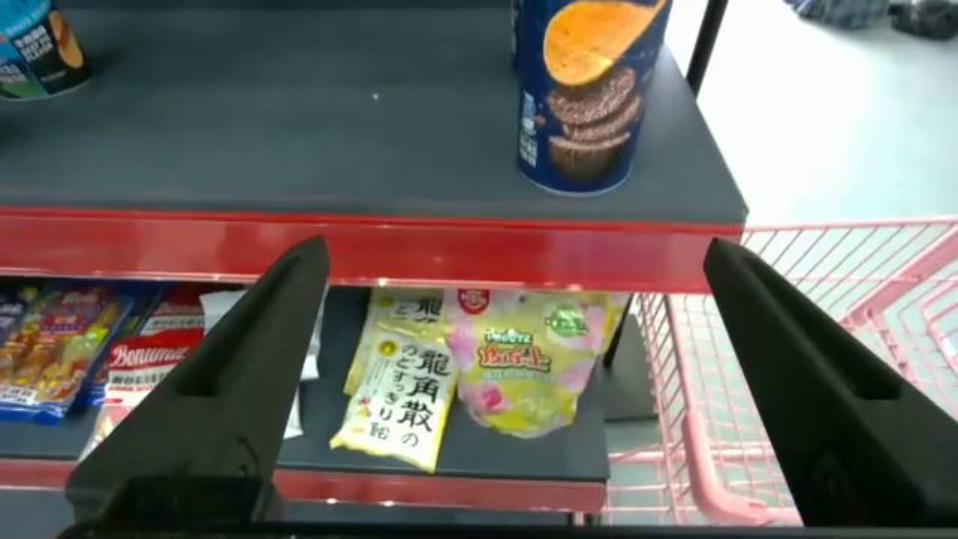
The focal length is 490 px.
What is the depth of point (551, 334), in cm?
50.3
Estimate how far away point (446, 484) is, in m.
0.576
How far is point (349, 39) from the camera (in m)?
0.436
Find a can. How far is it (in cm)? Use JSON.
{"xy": [590, 39], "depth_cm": 20.8}
